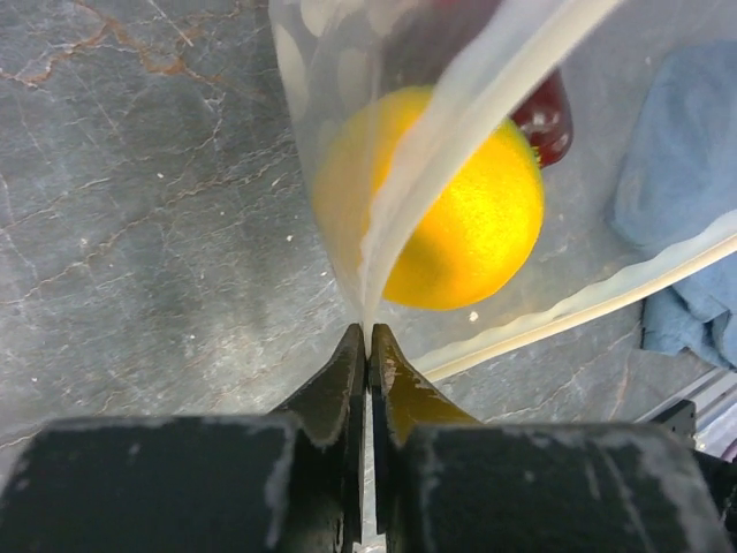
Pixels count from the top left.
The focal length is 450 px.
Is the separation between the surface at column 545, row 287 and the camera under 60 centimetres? yes
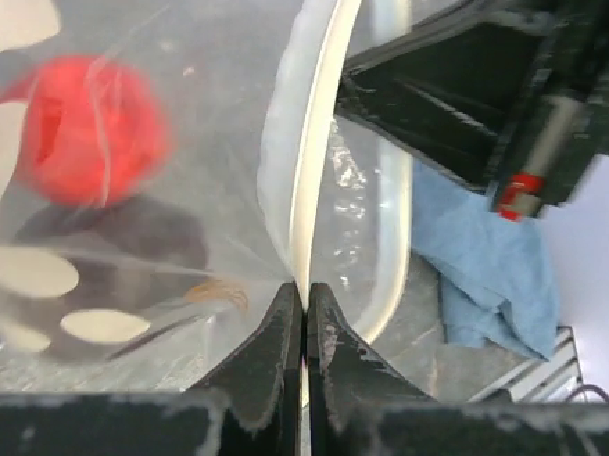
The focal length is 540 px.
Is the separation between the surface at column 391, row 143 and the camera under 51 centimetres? yes
